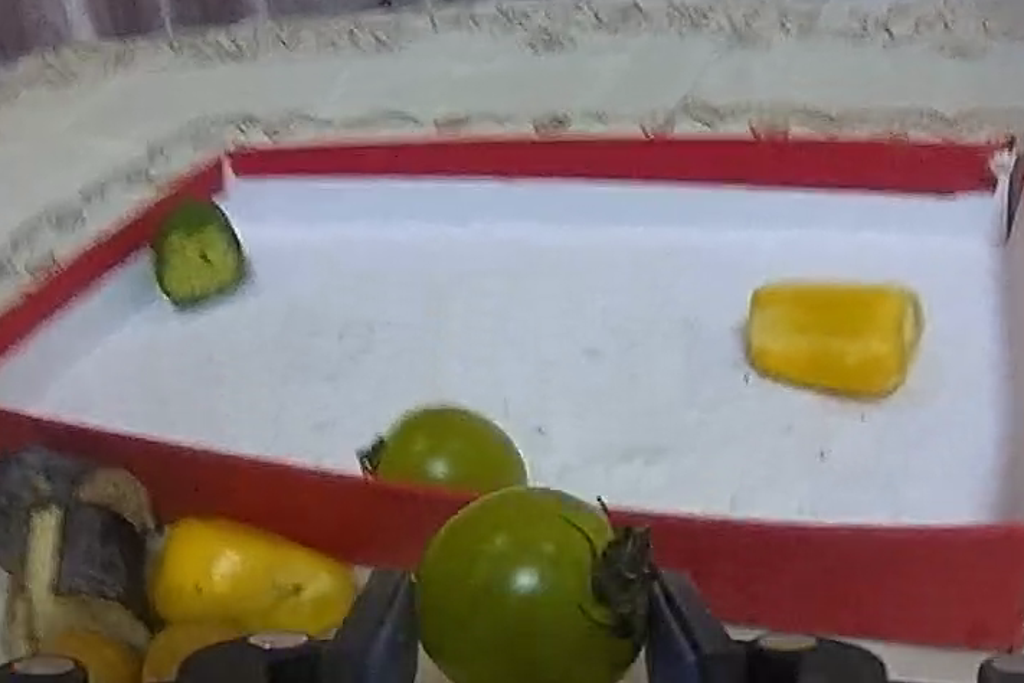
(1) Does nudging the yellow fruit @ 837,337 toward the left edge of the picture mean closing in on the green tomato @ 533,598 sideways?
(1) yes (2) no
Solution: 1
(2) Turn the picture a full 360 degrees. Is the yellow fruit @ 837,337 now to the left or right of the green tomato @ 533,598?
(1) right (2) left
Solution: 1
